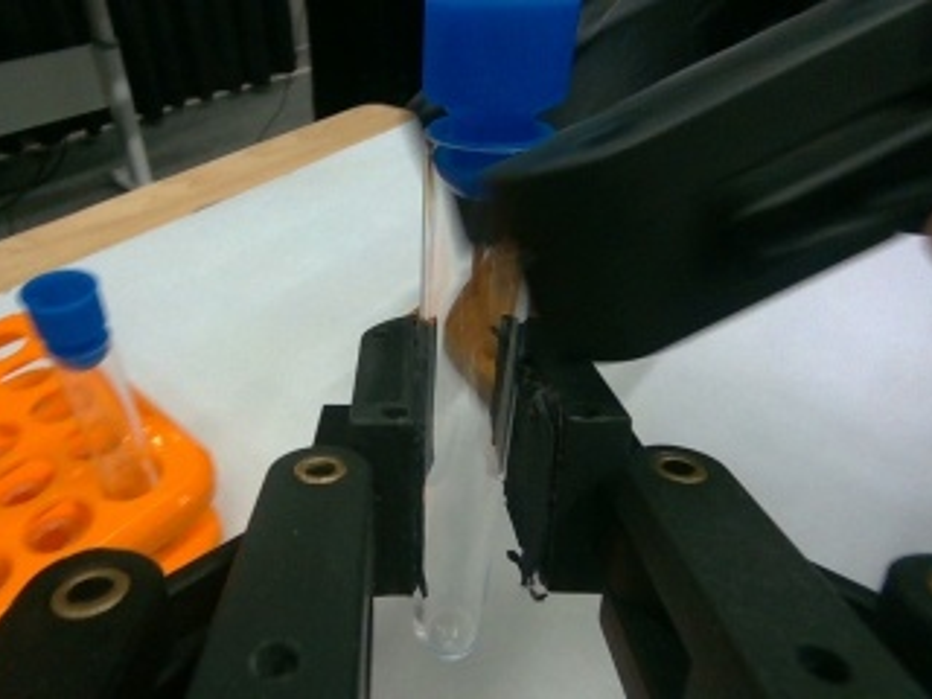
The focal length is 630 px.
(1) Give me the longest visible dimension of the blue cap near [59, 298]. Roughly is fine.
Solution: 2 centimeters
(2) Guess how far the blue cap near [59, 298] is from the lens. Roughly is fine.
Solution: 14 centimeters
